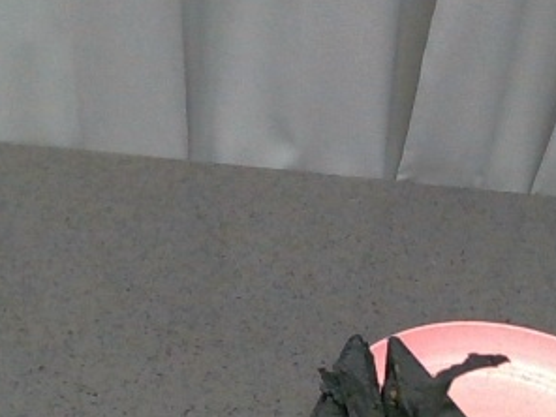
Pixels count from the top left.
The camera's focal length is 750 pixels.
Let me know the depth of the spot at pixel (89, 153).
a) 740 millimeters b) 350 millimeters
a) 740 millimeters

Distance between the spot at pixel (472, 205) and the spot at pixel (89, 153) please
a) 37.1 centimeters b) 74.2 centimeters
a) 37.1 centimeters

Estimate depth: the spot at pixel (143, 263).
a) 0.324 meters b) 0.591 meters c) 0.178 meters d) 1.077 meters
b) 0.591 meters

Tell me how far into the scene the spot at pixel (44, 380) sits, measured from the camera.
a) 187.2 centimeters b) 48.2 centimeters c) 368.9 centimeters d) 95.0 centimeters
b) 48.2 centimeters

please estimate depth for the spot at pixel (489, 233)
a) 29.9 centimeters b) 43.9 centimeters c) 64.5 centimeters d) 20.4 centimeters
c) 64.5 centimeters

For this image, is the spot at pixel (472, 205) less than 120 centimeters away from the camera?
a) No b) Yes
b) Yes

